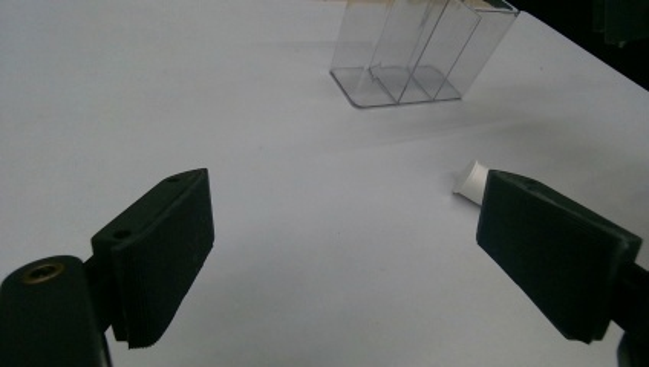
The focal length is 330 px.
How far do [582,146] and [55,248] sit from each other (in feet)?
1.39

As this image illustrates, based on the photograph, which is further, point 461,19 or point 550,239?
point 461,19

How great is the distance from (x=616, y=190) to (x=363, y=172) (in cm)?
23.7

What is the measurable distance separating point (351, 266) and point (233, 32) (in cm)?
25.2

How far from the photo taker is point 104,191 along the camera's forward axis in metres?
0.18

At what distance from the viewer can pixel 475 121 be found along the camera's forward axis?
1.017 feet

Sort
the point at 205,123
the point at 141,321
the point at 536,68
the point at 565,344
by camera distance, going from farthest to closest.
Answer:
the point at 536,68 → the point at 205,123 → the point at 565,344 → the point at 141,321

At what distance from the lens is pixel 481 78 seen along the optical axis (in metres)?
0.37

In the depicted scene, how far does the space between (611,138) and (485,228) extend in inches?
14.38

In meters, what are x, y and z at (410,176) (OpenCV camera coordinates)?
(0.063, -0.005, 0.242)

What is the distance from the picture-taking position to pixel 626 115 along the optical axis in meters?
0.40

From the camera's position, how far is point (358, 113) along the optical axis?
27.8 centimetres

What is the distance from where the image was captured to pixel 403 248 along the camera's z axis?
0.20 meters

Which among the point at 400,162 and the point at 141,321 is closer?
the point at 141,321

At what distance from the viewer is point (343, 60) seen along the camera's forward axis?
0.923ft

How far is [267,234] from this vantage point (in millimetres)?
186

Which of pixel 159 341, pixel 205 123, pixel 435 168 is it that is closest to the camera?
pixel 159 341

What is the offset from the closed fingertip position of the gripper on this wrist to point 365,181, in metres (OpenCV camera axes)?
(0.018, -0.004, 0.118)

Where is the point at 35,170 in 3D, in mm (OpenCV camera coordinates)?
(-157, -7, 179)

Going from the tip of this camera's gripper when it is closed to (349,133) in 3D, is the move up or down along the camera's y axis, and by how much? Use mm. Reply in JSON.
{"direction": "up", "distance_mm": 41}

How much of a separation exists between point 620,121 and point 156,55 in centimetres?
49.2

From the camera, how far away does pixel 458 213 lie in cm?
22.9

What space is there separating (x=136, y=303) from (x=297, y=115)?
0.21 meters

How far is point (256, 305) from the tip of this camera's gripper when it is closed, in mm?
86

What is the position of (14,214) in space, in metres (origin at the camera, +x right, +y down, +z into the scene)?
(-0.152, 0.015, 0.161)

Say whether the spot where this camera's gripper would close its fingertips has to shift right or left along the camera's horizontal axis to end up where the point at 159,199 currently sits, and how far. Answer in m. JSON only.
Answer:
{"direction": "left", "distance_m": 0.049}

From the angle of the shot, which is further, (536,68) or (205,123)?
(536,68)
